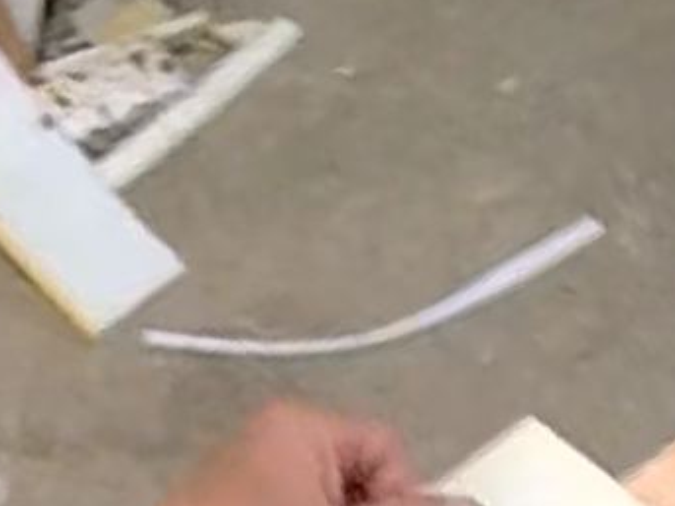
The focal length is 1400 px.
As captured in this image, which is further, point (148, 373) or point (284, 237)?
point (284, 237)

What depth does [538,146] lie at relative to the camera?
105.2cm

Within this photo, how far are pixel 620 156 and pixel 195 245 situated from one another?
0.318m

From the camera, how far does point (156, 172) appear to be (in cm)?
105.9

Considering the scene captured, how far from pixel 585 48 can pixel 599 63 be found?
0.076 feet

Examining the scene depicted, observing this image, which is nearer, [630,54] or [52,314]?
[52,314]

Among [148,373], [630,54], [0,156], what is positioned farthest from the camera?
[630,54]

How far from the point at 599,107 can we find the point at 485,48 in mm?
124

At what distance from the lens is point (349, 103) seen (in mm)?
1100

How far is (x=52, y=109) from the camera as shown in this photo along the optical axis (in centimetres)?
105.8

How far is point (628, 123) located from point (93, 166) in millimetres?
409

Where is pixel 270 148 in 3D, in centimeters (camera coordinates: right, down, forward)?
(-5.1, -8.0, 107.4)

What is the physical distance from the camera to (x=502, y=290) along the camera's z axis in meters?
0.950

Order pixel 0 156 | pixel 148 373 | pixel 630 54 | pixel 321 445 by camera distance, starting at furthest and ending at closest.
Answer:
pixel 630 54 → pixel 0 156 → pixel 148 373 → pixel 321 445

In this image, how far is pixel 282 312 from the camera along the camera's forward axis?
100.6cm

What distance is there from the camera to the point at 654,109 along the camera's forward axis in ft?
3.534

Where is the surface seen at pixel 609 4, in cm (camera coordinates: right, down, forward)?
(23.3, -21.3, 120.1)

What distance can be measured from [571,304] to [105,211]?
34.2 cm

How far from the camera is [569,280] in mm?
952

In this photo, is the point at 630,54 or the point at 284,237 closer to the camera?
the point at 284,237

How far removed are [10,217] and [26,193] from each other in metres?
0.022

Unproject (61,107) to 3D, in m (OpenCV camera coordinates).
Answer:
(-0.209, -0.110, 1.061)

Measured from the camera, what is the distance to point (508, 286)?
0.954m
